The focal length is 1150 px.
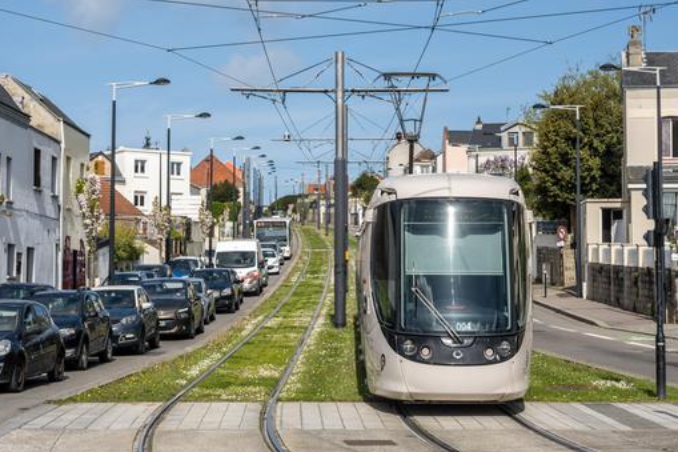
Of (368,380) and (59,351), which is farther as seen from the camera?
(59,351)

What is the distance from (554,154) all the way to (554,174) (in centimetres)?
118

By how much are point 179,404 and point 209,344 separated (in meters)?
11.7

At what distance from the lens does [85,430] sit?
43.2ft

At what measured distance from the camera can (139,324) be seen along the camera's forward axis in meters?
26.8

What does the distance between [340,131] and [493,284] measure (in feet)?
50.3

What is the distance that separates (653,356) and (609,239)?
98.3 ft

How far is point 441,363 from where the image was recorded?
47.0 ft

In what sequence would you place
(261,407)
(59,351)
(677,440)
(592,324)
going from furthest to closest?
(592,324)
(59,351)
(261,407)
(677,440)

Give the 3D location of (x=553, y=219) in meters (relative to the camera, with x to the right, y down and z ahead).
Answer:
(13.56, -0.42, 73.14)

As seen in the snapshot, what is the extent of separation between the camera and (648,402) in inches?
652

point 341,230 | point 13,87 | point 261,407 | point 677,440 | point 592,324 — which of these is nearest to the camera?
point 677,440

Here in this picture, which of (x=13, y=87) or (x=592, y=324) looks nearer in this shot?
(x=592, y=324)

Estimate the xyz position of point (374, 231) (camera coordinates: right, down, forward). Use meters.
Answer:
(0.49, 0.07, 15.61)

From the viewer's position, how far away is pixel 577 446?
485 inches

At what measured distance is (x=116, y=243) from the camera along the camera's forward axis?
6002cm

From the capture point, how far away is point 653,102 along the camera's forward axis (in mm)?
52476

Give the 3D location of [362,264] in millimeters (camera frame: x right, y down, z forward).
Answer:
(342, 551, 16458)

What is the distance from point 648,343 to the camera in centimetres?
3212

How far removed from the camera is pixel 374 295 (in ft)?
50.1

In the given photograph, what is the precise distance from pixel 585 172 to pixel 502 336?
56.6m

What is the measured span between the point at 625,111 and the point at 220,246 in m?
19.5
